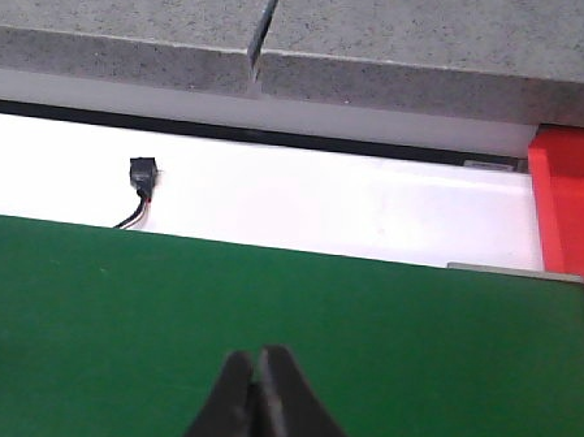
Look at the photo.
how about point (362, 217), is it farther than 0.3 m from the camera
yes
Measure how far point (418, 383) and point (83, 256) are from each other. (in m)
0.20
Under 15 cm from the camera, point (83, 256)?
no
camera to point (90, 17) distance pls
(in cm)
51
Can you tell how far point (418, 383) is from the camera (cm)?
32
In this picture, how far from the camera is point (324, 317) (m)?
0.35
